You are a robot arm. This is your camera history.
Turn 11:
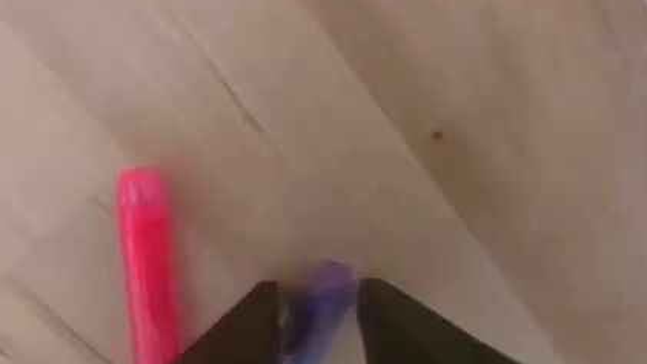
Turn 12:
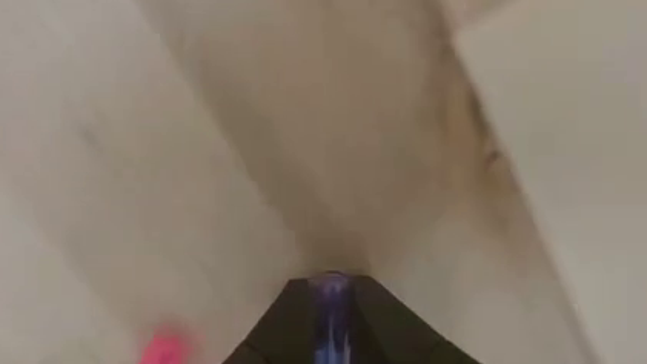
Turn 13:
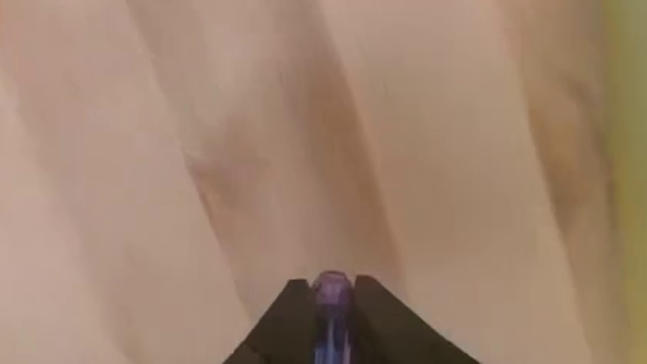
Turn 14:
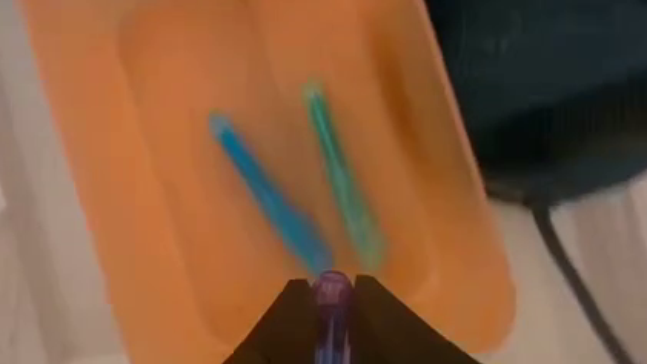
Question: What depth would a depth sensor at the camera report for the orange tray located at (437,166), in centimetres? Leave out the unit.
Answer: 22.2

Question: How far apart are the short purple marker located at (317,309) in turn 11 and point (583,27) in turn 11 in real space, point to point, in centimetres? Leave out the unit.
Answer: 7.5

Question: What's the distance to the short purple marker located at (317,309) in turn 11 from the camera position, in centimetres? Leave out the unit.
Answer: 11.1

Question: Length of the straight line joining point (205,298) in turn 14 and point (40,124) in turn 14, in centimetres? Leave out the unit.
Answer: 11.3

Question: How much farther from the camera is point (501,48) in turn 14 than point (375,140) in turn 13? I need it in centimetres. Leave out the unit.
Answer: 6.3

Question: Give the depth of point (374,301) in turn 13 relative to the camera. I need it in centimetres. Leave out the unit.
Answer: 9.1

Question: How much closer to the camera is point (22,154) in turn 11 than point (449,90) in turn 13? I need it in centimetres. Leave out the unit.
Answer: 3.6

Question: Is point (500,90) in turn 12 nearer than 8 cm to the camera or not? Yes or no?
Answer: no

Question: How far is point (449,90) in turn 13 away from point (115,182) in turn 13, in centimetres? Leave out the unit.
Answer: 10.0

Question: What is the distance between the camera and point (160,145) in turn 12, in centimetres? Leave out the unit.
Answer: 10.2

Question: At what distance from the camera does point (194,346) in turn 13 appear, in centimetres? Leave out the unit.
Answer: 15.5

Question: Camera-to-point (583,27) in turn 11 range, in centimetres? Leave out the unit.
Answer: 9.3

